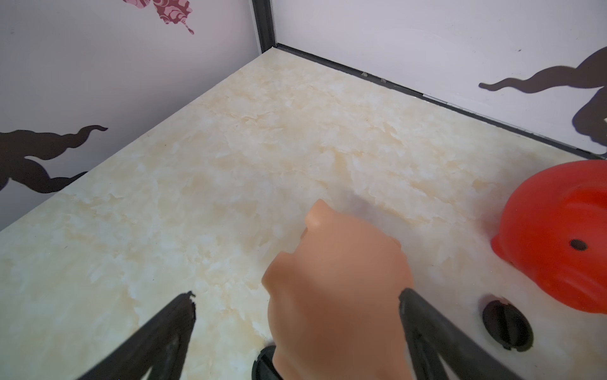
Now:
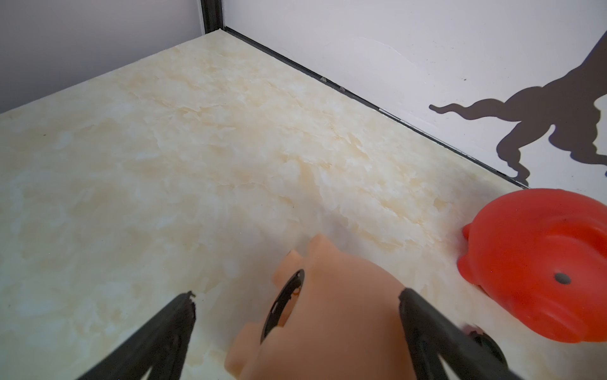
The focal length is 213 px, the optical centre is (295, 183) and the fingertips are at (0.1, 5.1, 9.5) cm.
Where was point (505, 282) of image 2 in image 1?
[527, 254]
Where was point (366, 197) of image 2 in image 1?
[395, 180]
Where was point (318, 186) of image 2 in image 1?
[350, 171]
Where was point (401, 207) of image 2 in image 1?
[433, 188]
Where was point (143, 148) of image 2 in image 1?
[220, 149]
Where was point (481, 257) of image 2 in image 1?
[506, 231]
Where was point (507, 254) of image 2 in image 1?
[527, 226]
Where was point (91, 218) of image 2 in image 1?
[192, 196]
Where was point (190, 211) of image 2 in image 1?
[250, 191]
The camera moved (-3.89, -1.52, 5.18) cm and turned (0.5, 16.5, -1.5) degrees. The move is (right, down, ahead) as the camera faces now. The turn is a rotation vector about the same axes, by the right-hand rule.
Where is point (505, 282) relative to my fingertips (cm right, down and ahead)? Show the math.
Same point in image 1: (527, 254)
Lens distortion: small
With the camera's turn undone = (527, 254) rotated by (-0.5, -16.5, 1.5) degrees = (422, 245)
Parallax in x = 422 − 505 = -83 px
Pixels from centre = 422 − 295 = 127 px
Depth = (focal length × move right − pixels from centre × move ahead) / parallax = (213 × (-3.89) − 127 × 5.18) / (-83) = (-828.57 − 657.86) / (-83) = -1486.43 / (-83) = 17.9 cm
Right of the camera ≈ 17.7 cm
Down from the camera ≈ 7.9 cm
From the fingertips = (right, down, depth) − fingertips = (17.7, 7.9, 17.9) − (0.1, 5.1, 9.5) = (17.6, 2.8, 8.4) cm
Would closing now pinch that exact spot? no
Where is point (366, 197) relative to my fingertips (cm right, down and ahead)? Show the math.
Same point in image 1: (395, 180)
Lens distortion: small
With the camera's turn undone = (395, 180) rotated by (-0.5, -16.5, 1.5) degrees = (327, 184)
Parallax in x = 327 − 366 = -39 px
Pixels from centre = 327 − 295 = 32 px
Depth = (focal length × move right − pixels from centre × move ahead) / parallax = (213 × (-3.89) − 32 × 5.18) / (-39) = (-828.57 − 165.76) / (-39) = -994.33 / (-39) = 25.5 cm
Right of the camera = (x − centre x) × depth / focal length = (366 − 295) × 25.5 / 213 = 8.5 cm
Down from the camera = (y − centre y) × depth / focal length = (197 − 183) × 25.5 / 213 = 1.7 cm
From the fingertips = (right, down, depth) − fingertips = (8.5, 1.7, 25.5) − (0.1, 5.1, 9.5) = (8.4, -3.4, 16.0) cm
Would closing now pinch that exact spot? no
